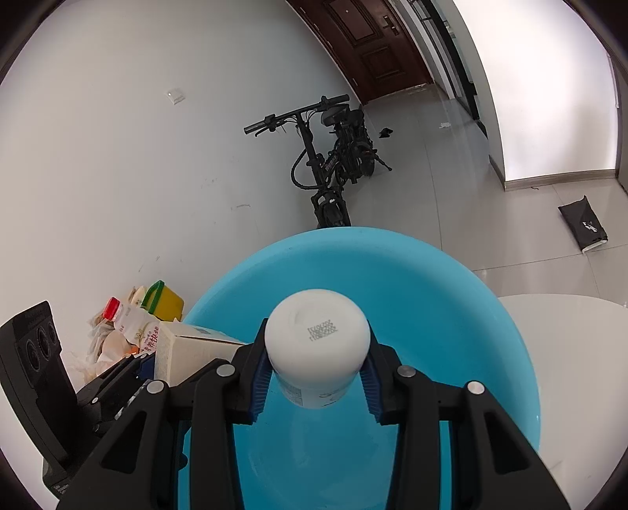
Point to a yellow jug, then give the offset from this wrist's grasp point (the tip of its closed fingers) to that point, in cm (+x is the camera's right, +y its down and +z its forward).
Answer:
(165, 300), offset (-35.2, 5.3, 36.6)

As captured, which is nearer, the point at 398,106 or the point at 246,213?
the point at 246,213

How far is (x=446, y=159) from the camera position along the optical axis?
1425 millimetres

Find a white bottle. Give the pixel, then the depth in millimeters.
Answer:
(317, 341), 78 millimeters

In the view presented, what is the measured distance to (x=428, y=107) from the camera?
2.062 meters

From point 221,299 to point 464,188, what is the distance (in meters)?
1.476

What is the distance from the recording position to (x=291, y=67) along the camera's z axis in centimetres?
168.4

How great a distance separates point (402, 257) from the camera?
145 millimetres

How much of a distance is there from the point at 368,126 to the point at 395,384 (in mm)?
2997

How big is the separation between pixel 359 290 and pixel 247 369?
12.8 centimetres

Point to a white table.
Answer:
(569, 353)

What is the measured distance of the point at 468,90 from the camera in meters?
1.321

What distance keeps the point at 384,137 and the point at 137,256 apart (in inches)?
90.90

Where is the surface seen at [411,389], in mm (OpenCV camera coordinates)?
(31, 40, 64)

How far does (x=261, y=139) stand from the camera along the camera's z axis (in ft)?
4.265

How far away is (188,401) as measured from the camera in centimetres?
6.2

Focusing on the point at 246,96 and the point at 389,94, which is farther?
the point at 389,94

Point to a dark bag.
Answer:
[583,224]

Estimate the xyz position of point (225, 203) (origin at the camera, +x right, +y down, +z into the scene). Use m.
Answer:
(-0.411, -0.283, 1.061)

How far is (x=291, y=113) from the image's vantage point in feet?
2.998

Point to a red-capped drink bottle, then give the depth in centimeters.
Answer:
(134,326), 30.7 centimeters

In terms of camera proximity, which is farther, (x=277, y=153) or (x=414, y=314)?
(x=277, y=153)
